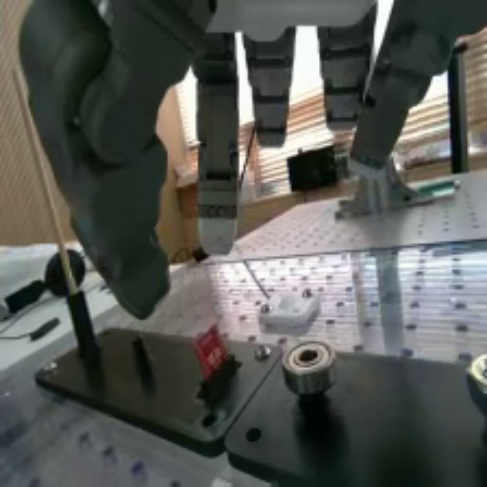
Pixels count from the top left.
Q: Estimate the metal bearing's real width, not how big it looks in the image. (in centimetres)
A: 2.0 cm
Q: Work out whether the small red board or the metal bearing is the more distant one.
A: The small red board
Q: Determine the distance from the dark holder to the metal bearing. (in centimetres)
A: 5.8 cm
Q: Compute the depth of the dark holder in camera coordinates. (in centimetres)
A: 16.3 cm
